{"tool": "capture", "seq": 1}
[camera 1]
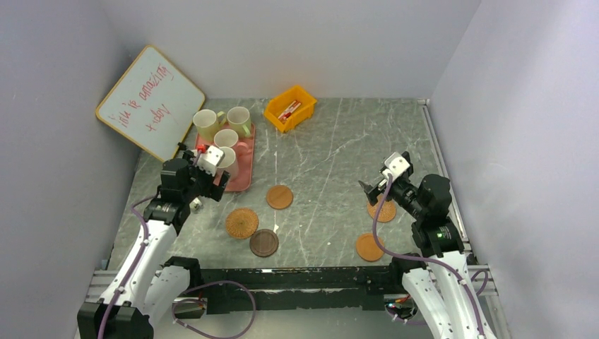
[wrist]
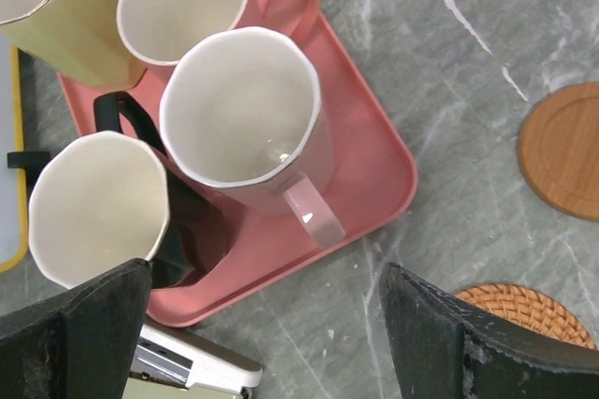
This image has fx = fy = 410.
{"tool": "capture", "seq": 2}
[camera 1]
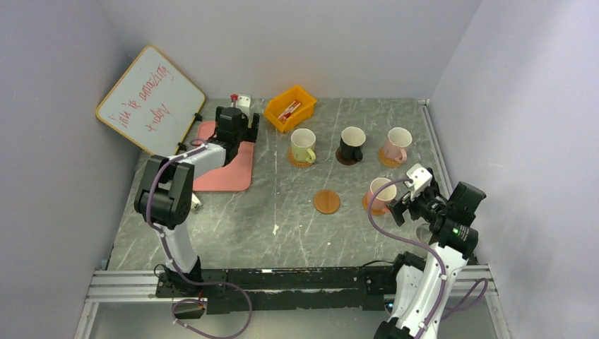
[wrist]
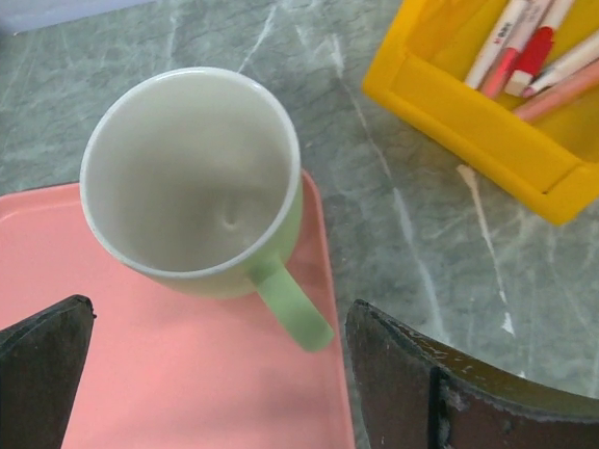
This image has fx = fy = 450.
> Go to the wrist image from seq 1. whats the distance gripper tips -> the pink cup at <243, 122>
13.4 centimetres
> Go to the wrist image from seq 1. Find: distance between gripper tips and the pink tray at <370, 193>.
15.6 centimetres
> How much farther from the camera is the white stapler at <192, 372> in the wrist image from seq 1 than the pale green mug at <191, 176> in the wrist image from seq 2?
5.1 centimetres
